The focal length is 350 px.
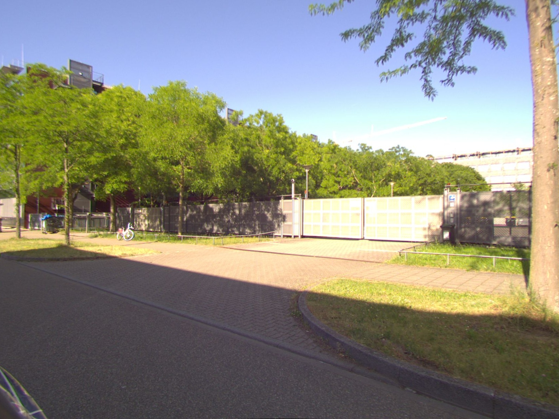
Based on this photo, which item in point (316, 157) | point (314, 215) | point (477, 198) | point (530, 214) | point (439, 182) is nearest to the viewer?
point (530, 214)

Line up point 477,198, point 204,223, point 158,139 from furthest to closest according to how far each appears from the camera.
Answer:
point 204,223 → point 158,139 → point 477,198

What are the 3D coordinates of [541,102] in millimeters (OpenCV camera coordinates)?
(3157, -1246, 4151)

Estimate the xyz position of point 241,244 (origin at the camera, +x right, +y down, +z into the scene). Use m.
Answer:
(-1.73, 1.56, 15.99)

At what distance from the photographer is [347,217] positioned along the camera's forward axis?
18162 mm

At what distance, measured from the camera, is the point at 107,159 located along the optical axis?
17581 millimetres

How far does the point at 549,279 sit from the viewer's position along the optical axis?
22.9 feet

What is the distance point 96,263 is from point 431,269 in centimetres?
962

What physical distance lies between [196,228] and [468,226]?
1878 cm

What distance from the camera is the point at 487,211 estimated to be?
1381 cm

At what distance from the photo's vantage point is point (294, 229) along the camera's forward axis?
20.3 metres

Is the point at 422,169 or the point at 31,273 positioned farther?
the point at 422,169

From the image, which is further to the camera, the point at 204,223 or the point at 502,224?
the point at 204,223

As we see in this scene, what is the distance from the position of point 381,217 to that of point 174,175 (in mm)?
11748

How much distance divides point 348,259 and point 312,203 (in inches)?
359

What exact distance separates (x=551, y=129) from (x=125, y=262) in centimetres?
1078

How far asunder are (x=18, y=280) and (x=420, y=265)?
986 cm

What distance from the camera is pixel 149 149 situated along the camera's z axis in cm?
1736

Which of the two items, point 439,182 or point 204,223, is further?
point 439,182

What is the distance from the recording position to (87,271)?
9568 mm

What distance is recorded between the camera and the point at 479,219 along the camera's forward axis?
14021 mm

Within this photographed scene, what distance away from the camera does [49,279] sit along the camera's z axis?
326 inches

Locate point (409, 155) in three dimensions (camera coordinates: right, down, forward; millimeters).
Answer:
(14410, -5796, 38306)
